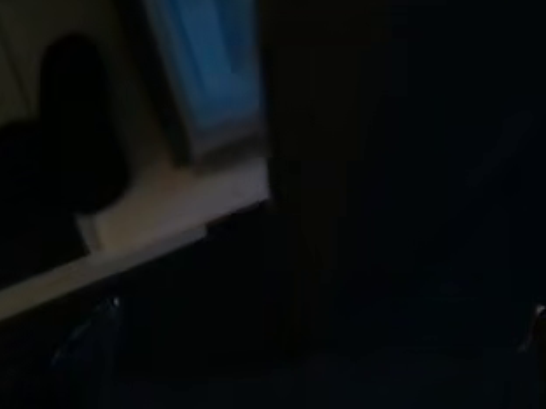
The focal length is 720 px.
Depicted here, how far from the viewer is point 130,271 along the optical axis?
78.9 cm

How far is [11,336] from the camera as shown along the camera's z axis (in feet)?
2.516

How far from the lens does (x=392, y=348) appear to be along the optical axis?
75.1 centimetres

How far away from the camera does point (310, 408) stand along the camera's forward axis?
729 millimetres

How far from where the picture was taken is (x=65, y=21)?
91.7cm

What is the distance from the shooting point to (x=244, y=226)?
80.6 cm

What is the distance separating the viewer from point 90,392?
9.7 cm

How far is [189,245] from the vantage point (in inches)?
31.42

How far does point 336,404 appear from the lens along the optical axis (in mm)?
730
